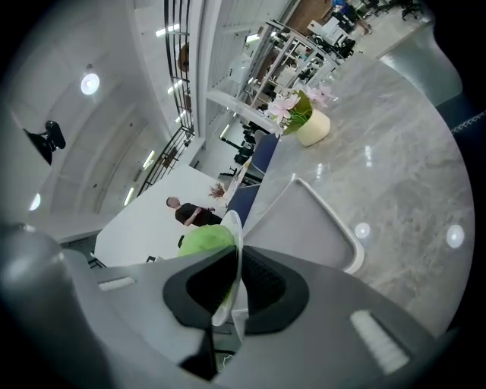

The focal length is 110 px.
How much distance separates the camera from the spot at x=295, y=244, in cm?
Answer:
22.4
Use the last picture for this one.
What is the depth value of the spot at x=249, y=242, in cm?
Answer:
41.5
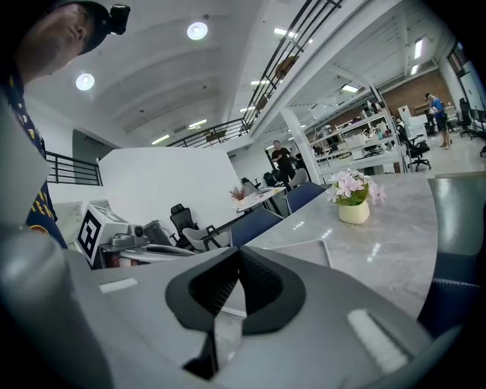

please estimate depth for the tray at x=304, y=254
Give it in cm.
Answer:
33.5
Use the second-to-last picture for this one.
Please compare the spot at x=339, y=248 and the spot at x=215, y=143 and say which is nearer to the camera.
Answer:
spot at x=339, y=248
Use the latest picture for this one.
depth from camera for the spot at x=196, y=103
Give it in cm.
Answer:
465.5
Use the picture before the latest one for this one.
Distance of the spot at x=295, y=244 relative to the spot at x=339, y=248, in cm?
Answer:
9.9
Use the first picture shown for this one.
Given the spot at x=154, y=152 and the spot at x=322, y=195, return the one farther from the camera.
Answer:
spot at x=154, y=152
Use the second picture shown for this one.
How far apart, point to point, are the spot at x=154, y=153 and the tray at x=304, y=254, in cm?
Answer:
379.2
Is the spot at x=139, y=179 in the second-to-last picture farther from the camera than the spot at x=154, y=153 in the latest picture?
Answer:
Yes.
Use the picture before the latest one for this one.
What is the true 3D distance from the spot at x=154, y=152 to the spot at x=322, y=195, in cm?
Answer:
737.4
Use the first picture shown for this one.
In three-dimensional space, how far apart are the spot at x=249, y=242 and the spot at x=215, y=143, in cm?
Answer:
589.4
